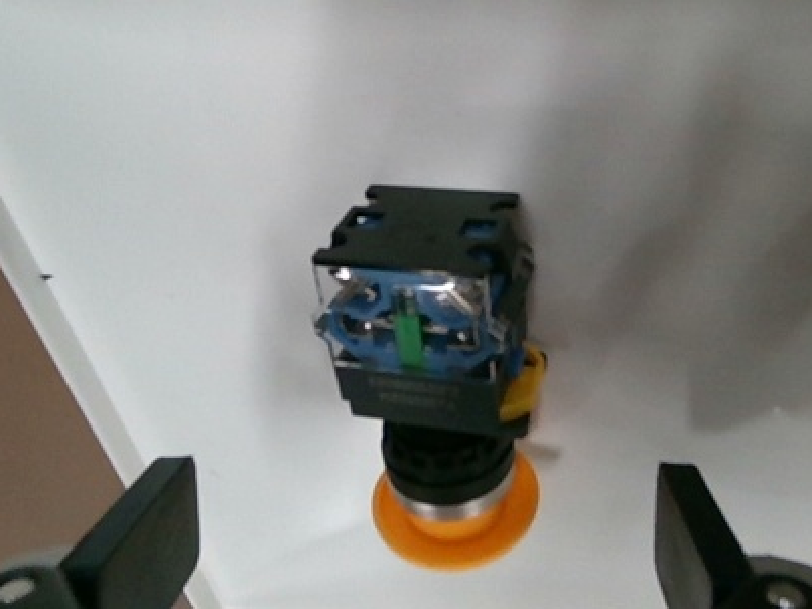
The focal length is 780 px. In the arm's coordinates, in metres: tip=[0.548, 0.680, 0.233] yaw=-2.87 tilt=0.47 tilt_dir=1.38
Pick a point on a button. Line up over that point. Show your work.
Button: at (432, 355)
Spot straight below the gripper: (449, 428)
Gap right in the picture ≈ -0.004 m
Gap up in the picture ≈ 0.020 m
Picture right, in the arm's axes = (cos(yaw), sin(yaw)) = (cos(-2.87), sin(-2.87)) = (-0.963, -0.268)
Picture up, in the arm's axes = (-sin(yaw), cos(yaw)) = (0.268, -0.963)
Move = gap right × picture right + gap up × picture up = -0.004 × (-0.963, -0.268) + 0.020 × (0.268, -0.963) = (0.009, -0.018) m
Goal = tip + move = (0.548, 0.680) + (0.009, -0.018) = (0.557, 0.662) m
Distance to move = √(0.009² + (-0.018)²) = 0.02012 m
Lined up already (within 0.02 m)? 0.02012 ≥ 0.02, so no
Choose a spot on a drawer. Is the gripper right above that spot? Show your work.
Drawer: at (138, 91)
Spot straight below the gripper: (449, 428)
Gap right in the picture ≈ -0.080 m
Gap up in the picture ≈ 0.065 m
Picture right, in the arm's axes = (cos(yaw), sin(yaw)) = (cos(-2.87), sin(-2.87)) = (-0.963, -0.268)
Picture up, in the arm's axes = (-sin(yaw), cos(yaw)) = (0.268, -0.963)
Move = gap right × picture right + gap up × picture up = -0.080 × (-0.963, -0.268) + 0.065 × (0.268, -0.963) = (0.094, -0.041) m
Goal = tip + move = (0.548, 0.680) + (0.094, -0.041) = (0.642, 0.639) m
Distance to move = √(0.094² + (-0.041)²) = 0.103 m
Lined up (within 0.02 m)? 0.103 ≥ 0.02, so no
